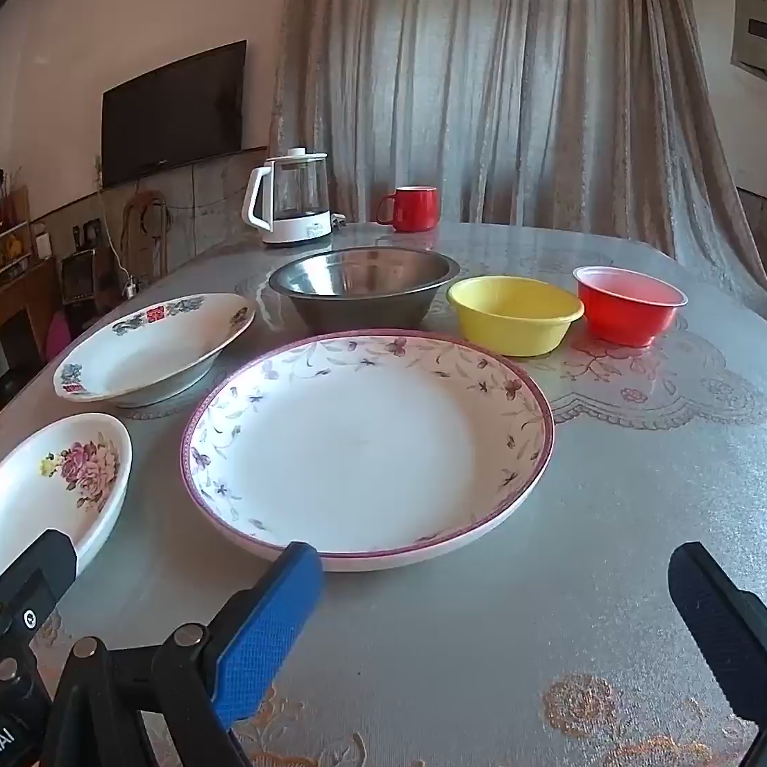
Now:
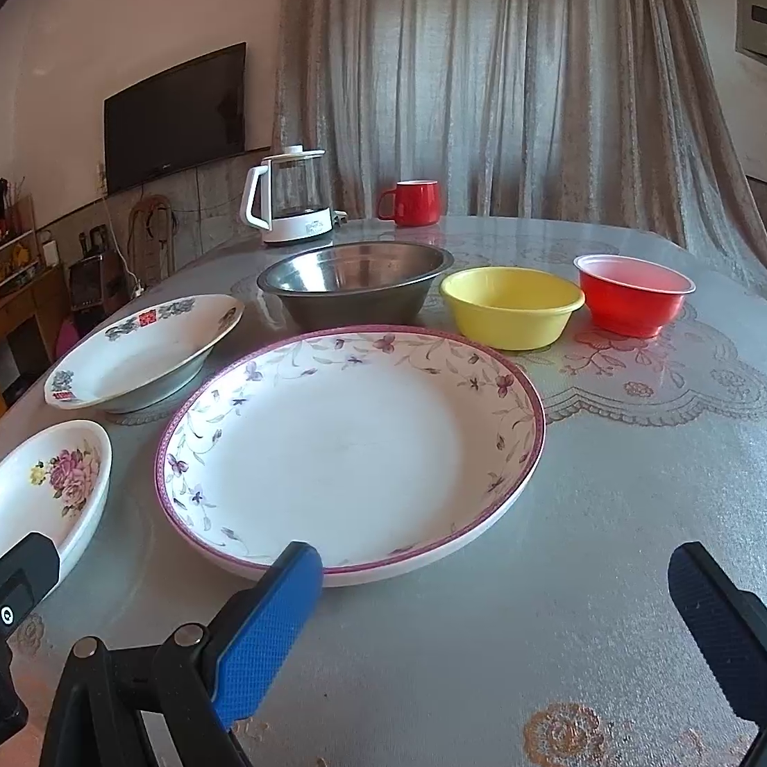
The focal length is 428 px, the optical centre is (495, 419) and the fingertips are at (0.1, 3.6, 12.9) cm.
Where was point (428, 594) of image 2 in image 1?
[452, 577]
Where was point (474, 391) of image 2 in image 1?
[483, 393]
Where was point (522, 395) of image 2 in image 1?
[530, 398]
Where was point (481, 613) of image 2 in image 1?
[500, 594]
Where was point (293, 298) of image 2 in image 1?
[304, 300]
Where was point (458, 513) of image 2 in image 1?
[476, 505]
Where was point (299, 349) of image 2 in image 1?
[313, 350]
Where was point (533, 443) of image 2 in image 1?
[544, 442]
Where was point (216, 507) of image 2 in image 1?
[242, 498]
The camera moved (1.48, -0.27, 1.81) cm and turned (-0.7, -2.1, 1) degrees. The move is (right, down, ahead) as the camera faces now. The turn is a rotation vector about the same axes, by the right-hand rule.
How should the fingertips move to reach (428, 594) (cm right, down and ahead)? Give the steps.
Match in image 1: (452, 577)
Lens distortion: small
Corrected for the turn = (452, 577) rotated by (0.7, 2.1, -1) degrees = (471, 571)
Shift in x = 471 - 428 = 43 px
Pixels from centre = 471 - 495 = -24 px
Depth = (focal length · move right - pixels from centre · move ahead) / shift = (428 · 1.48 - (-24) · 1.81) / 43 = (633.44 - (-43.44)) / 43 = 676.88 / 43 = 15.7 cm
Right of the camera ≈ -2.6 cm
Down from the camera ≈ 6.9 cm
Offset = (right, down, depth) - fingertips = (-2.6, 6.9, 15.7) - (0.1, 3.6, 12.9) = (-2.7, 3.3, 2.8) cm
Between the fingers? no
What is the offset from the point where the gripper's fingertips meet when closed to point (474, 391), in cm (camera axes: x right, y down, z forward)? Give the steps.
Match in image 1: (483, 393)
Lens distortion: small
Corrected for the turn = (483, 393) rotated by (0.7, 2.1, -1) degrees = (498, 388)
Shift in x = 498 - 474 = 24 px
Pixels from centre = 498 - 495 = 3 px
Depth = (focal length · move right - pixels from centre · move ahead) / shift = (428 · 1.48 - 3 · 1.81) / 24 = (633.44 - 5.43) / 24 = 628.01 / 24 = 26.2 cm
Right of the camera = (x - centre x) · depth / focal length = (474 - 495) · 26.2 / 428 = -1.3 cm
Down from the camera = (y - centre y) · depth / focal length = (391 - 419) · 26.2 / 428 = -1.7 cm
Offset = (right, down, depth) - fingertips = (-1.3, -1.7, 26.2) - (0.1, 3.6, 12.9) = (-1.4, -5.3, 13.3) cm
Between the fingers? no
